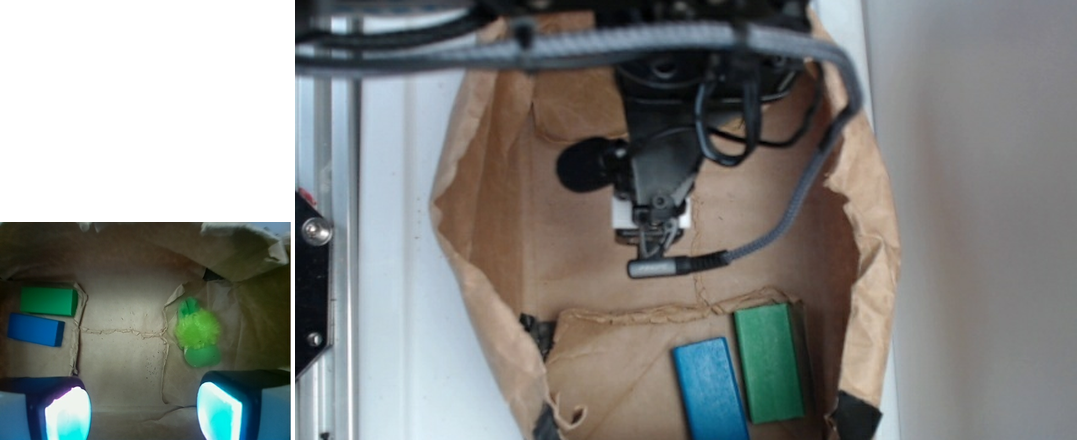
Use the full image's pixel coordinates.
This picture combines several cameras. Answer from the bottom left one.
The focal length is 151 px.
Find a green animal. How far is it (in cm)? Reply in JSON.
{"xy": [197, 333], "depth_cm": 15.0}
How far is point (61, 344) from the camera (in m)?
0.175
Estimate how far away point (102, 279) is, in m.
0.181
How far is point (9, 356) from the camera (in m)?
0.171
